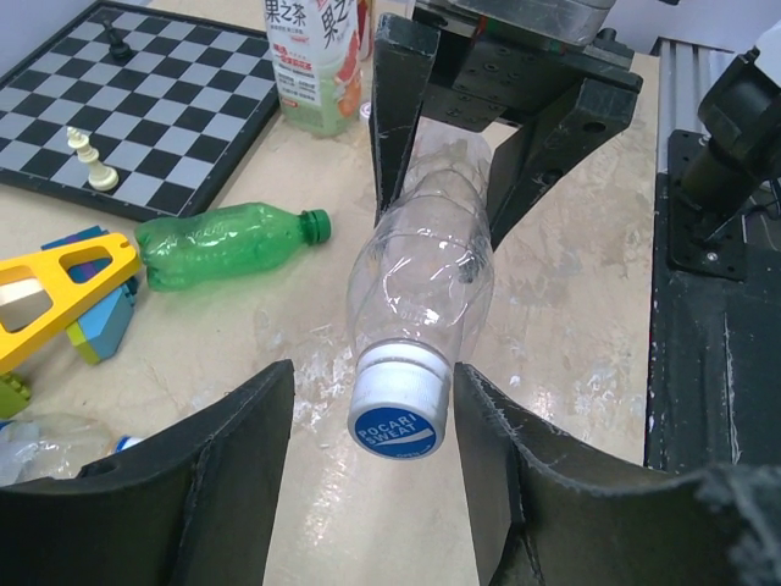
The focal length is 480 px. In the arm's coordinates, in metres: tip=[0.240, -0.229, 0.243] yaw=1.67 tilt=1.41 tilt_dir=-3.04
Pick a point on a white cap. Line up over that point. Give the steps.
White cap: at (397, 420)
Spot straight below the gripper: (372, 375)
Error right in the picture ≈ 0.007 m
Error up in the picture ≈ -0.016 m
Picture right, in the arm's axes = (cos(yaw), sin(yaw)) = (cos(1.67), sin(1.67)) = (-0.099, 0.995)
Picture up, in the arm's axes = (-sin(yaw), cos(yaw)) = (-0.995, -0.099)
Move = error right × picture right + error up × picture up = 0.007 × (-0.099, 0.995) + (-0.016) × (-0.995, -0.099) = (0.015, 0.009) m
New position = tip + move = (0.240, -0.229) + (0.015, 0.009) = (0.255, -0.220) m
Length of the move = √(0.015² + 0.009²) = 0.017 m
Lined up before the move (within 0.02 m)? 0.017 < 0.02, so yes
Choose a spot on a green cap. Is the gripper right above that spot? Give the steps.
Green cap: at (315, 222)
Spot straight below the gripper: (372, 375)
Error right in the picture ≈ -0.066 m
Error up in the picture ≈ 0.232 m
Picture right, in the arm's axes = (cos(yaw), sin(yaw)) = (cos(1.67), sin(1.67)) = (-0.099, 0.995)
Picture up, in the arm's axes = (-sin(yaw), cos(yaw)) = (-0.995, -0.099)
Move = error right × picture right + error up × picture up = -0.066 × (-0.099, 0.995) + 0.232 × (-0.995, -0.099) = (-0.224, -0.089) m
New position = tip + move = (0.240, -0.229) + (-0.224, -0.089) = (0.016, -0.318) m
Length of the move = √((-0.224)² + (-0.089)²) = 0.241 m
Lined up (within 0.02 m)? 0.241 ≥ 0.02, so no
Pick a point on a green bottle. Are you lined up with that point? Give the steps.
Green bottle: at (245, 238)
Spot straight below the gripper: (372, 375)
Error right in the picture ≈ -0.119 m
Error up in the picture ≈ 0.197 m
Picture right, in the arm's axes = (cos(yaw), sin(yaw)) = (cos(1.67), sin(1.67)) = (-0.099, 0.995)
Picture up, in the arm's axes = (-sin(yaw), cos(yaw)) = (-0.995, -0.099)
Move = error right × picture right + error up × picture up = -0.119 × (-0.099, 0.995) + 0.197 × (-0.995, -0.099) = (-0.184, -0.138) m
New position = tip + move = (0.240, -0.229) + (-0.184, -0.138) = (0.056, -0.367) m
Length of the move = √((-0.184)² + (-0.138)²) = 0.230 m
Lined up (within 0.02 m)? 0.230 ≥ 0.02, so no
